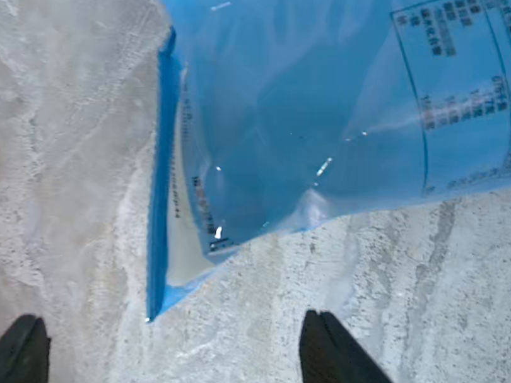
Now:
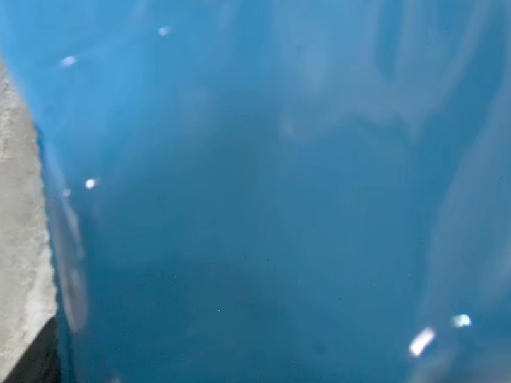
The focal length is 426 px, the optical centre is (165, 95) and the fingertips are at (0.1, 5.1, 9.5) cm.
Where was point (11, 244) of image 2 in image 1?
[112, 167]
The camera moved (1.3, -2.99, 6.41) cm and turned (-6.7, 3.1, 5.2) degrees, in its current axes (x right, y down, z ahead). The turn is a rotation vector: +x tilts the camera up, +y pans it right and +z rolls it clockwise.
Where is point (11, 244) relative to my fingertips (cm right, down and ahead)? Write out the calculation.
Same point in image 1: (112, 167)
Lens distortion: small
Without the rotation = (112, 167) rotated by (6.7, -3.1, -5.2) degrees = (94, 122)
Shift in y = 122 - 244 = -122 px
Pixels from centre = 122 - 95 = 27 px
Depth = (focal length · move down - pixels from centre · move ahead) / shift = (426 · (-2.99) - 27 · 6.41) / (-122) = (-1273.74 - 173.07) / (-122) = -1446.81 / (-122) = 11.9 cm
Right of the camera ≈ -4.3 cm
Down from the camera ≈ 3.9 cm
Offset = (right, down, depth) - fingertips = (-4.3, 3.9, 11.9) - (0.1, 5.1, 9.5) = (-4.4, -1.2, 2.4) cm
Is that point where the fingertips would close? no
